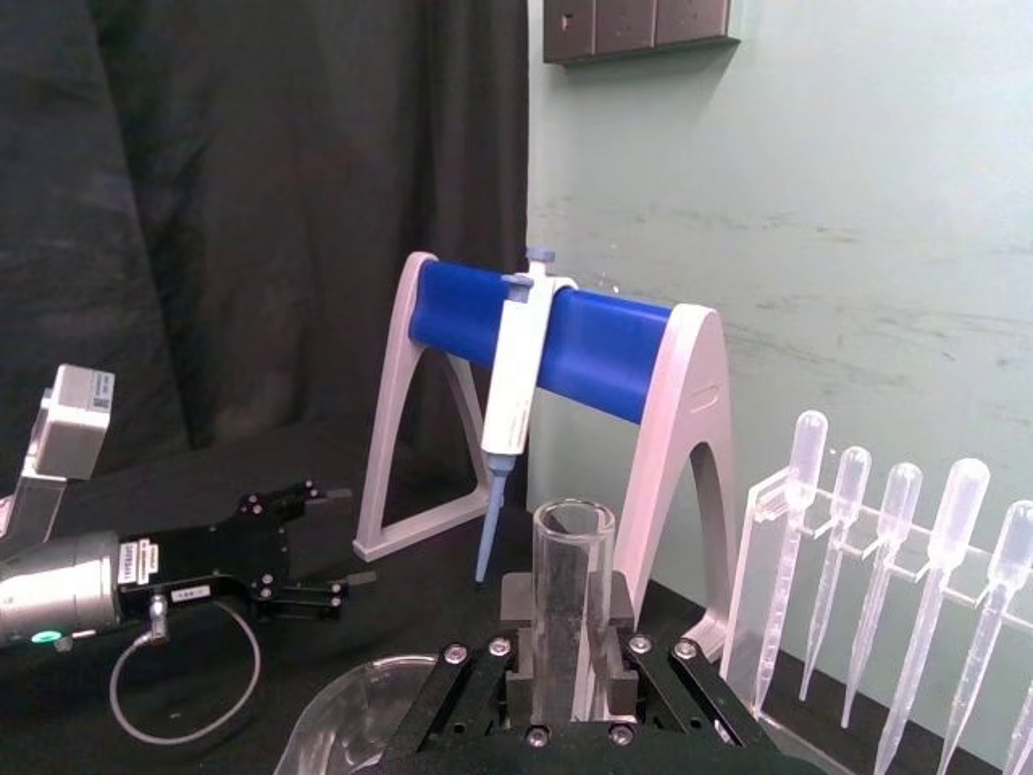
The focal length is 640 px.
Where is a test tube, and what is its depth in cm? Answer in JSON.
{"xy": [572, 573], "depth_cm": 13.7}
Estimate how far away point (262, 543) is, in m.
0.42
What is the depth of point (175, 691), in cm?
44.4
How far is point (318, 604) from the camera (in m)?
0.41
